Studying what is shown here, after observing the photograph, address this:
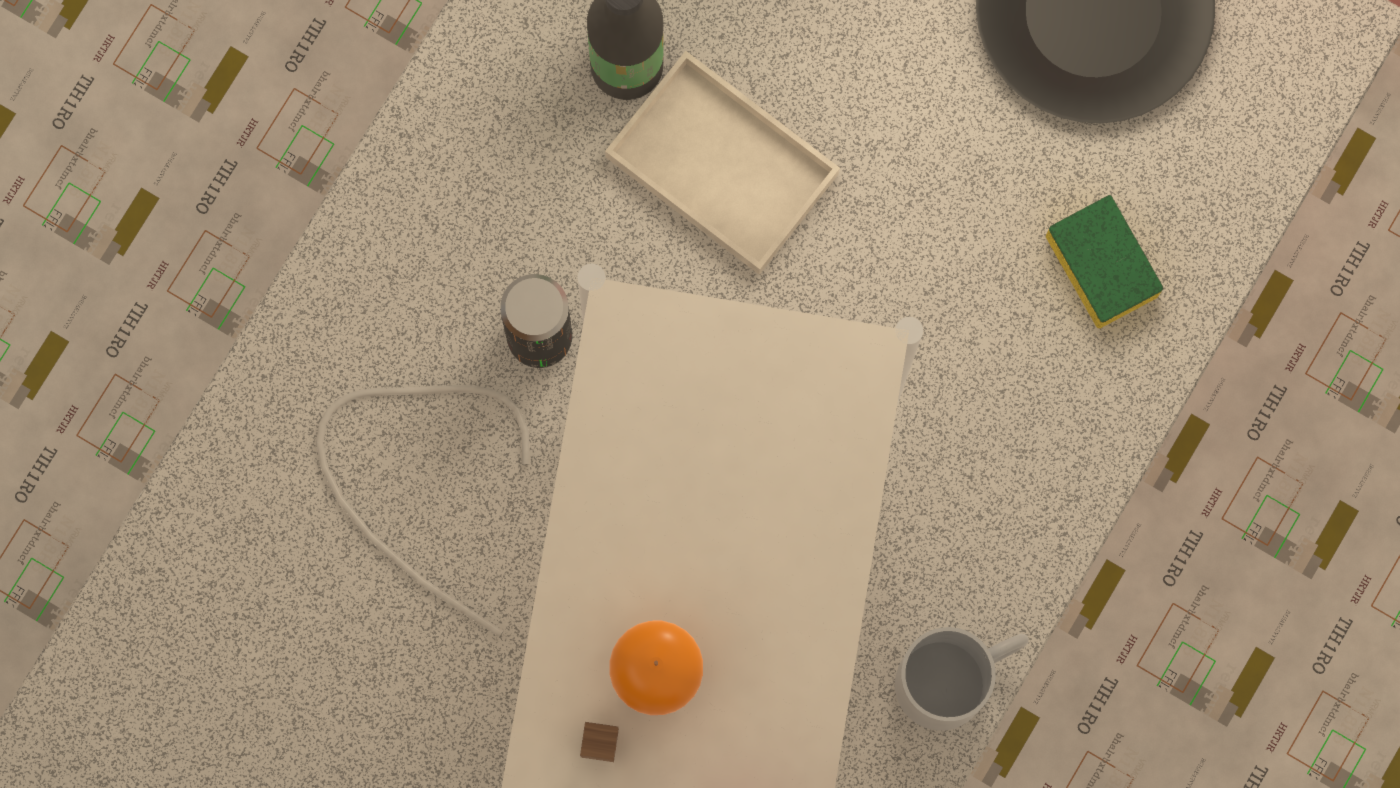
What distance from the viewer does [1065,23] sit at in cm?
327.8

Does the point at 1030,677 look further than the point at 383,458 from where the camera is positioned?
Yes

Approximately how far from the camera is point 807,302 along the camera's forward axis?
324.3cm

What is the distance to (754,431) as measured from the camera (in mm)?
2698

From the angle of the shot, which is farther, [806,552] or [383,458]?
[383,458]

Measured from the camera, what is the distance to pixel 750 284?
3.245 m

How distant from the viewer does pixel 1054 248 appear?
10.628 ft

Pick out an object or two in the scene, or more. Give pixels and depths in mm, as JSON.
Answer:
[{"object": "tray", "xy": [722, 162], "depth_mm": 3258}, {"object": "cube", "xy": [599, 741], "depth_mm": 2641}]

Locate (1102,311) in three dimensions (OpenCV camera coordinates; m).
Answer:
(0.322, -0.066, 3.208)

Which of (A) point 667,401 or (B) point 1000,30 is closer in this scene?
(A) point 667,401

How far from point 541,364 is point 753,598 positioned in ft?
1.898

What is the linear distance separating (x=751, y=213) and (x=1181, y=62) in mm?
371

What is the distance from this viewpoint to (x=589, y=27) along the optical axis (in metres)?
3.132

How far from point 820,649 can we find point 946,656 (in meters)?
0.534

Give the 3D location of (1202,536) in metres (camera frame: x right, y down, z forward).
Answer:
(0.497, 0.141, 3.964)

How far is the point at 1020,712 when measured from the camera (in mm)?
3935

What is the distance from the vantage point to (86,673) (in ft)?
10.468

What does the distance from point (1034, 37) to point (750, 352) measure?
67.1cm
